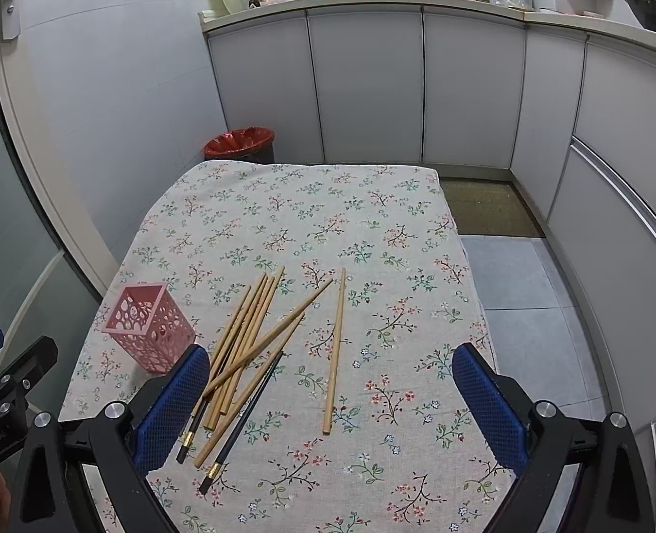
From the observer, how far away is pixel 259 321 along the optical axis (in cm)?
38.2

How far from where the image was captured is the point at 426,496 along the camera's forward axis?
0.208 metres

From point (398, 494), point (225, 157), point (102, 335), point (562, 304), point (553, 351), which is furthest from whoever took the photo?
point (225, 157)

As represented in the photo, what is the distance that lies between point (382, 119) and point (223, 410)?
1.066 metres

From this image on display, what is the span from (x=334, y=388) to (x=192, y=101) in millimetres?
1010

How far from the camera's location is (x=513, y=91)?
0.821m

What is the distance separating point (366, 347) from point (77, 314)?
0.503m

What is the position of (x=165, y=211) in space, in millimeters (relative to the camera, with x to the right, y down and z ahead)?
(-351, -118, 575)

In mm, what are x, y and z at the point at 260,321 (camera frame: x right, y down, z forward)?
(-89, 72, 384)

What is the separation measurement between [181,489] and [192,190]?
0.593 m

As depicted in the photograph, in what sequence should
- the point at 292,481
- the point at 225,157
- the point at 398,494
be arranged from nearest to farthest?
1. the point at 398,494
2. the point at 292,481
3. the point at 225,157

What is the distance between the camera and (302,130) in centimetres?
109.2

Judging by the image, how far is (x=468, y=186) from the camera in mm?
1123

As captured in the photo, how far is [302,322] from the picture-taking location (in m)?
0.379

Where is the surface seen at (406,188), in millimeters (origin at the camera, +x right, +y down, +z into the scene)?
(155, -154, 567)

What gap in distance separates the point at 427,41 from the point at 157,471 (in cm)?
125.5

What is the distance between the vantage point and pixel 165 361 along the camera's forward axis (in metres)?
0.313

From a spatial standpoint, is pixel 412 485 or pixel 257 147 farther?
pixel 257 147

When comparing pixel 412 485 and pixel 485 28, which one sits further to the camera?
pixel 485 28

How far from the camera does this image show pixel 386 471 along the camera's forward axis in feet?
0.768

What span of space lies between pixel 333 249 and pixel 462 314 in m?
0.218

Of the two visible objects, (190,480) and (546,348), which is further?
(546,348)

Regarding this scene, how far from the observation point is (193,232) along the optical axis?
54.1cm
